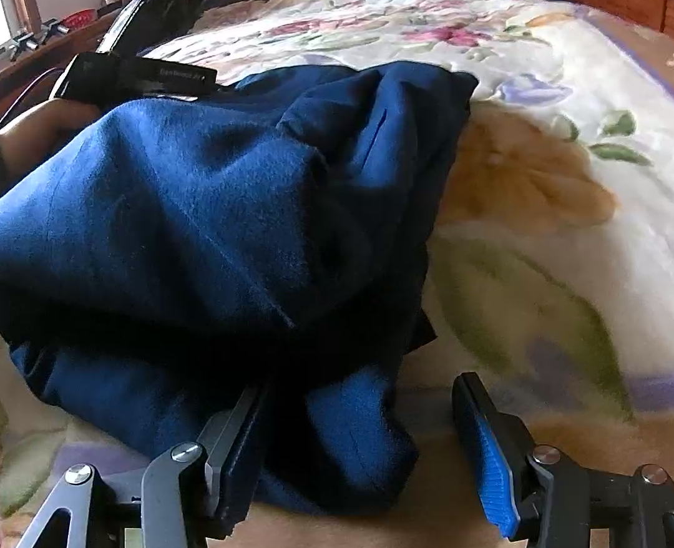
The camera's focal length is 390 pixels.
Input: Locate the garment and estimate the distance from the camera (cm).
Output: (221, 233), 9.7 cm
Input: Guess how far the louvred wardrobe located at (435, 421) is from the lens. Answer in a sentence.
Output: This image doesn't seem to have a louvred wardrobe in it.
